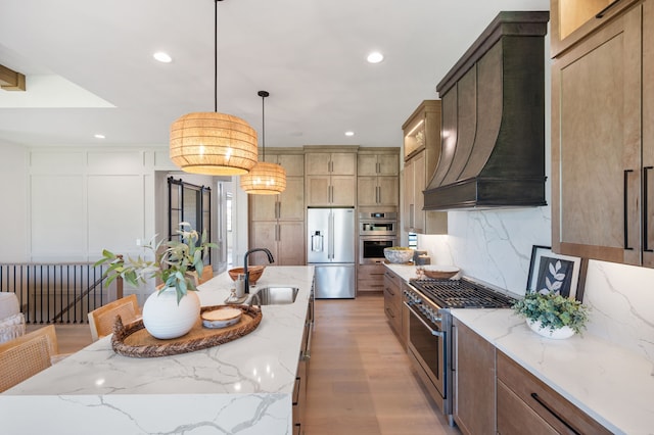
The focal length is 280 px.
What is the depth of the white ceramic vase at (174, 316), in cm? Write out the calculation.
Opposite edges: (141, 313), (200, 313)
Real size ≈ 27.4 cm
Size in the image = 200 - 141 = 59 px
Depth = focal length · real size / size in the image = 280 · 27.4 / 59 = 130.0 cm
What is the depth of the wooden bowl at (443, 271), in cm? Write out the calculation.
Opposite edges: (421, 269), (460, 271)
Real size ≈ 39.0 cm
Size in the image = √((460 - 421)² + (271 - 269)²) = 39 px
Depth = focal length · real size / size in the image = 280 · 39.0 / 39 = 280.0 cm
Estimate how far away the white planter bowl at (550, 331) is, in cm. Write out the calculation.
Opposite edges: (526, 324), (575, 333)
Real size ≈ 25.1 cm
Size in the image = √((575 - 526)² + (333 - 324)²) = 50 px
Depth = focal length · real size / size in the image = 280 · 25.1 / 50 = 140.6 cm
